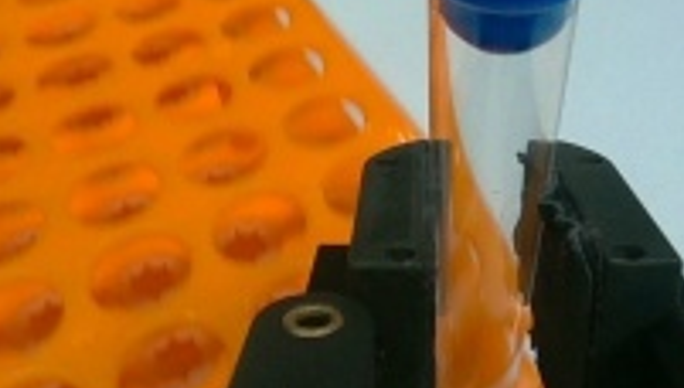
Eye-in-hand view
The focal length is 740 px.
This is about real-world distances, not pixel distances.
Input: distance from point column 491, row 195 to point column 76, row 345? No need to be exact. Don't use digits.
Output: Eighty-five millimetres.
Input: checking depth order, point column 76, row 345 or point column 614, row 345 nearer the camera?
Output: Point column 614, row 345.
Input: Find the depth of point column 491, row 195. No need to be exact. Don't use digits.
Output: Seventy-two millimetres.
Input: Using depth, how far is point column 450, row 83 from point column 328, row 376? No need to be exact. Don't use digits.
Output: Twenty-eight millimetres.
